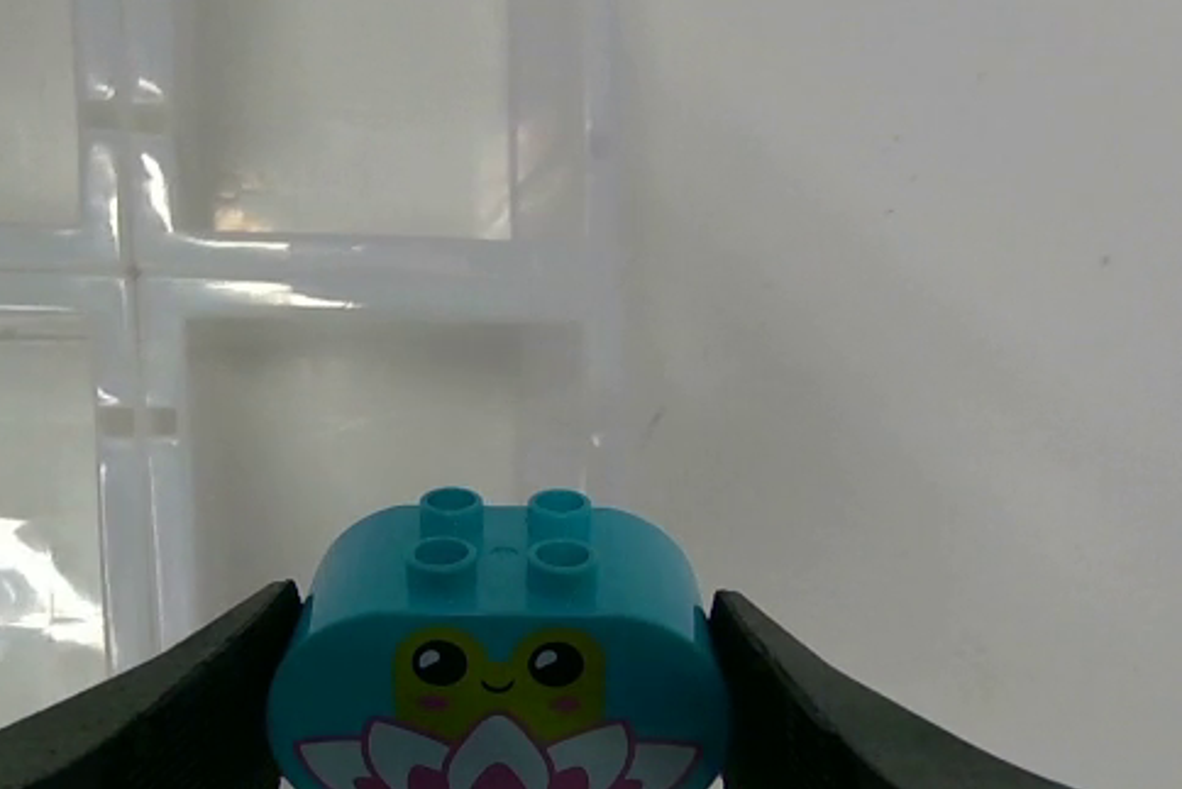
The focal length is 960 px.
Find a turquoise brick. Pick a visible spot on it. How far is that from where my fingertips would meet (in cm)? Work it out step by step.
Where the fingertips would meet: at (505, 606), depth ≈ 14.9 cm
Turquoise brick: at (494, 694), depth ≈ 12.4 cm
Ahead = object depth - fingertip depth = 12.4 - 14.9 = -2.5 cm
Right of the fingertips ≈ 0.0 cm
Down from the fingertips ≈ 0.9 cm
Total distance = sqrt(ahead^2 + right^2 + down^2) = sqrt((-2.5)^2 + 0.0^2 + 0.9^2) = 2.7 cm
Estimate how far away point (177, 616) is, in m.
0.234
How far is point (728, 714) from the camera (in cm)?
12.7
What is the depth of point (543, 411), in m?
0.331
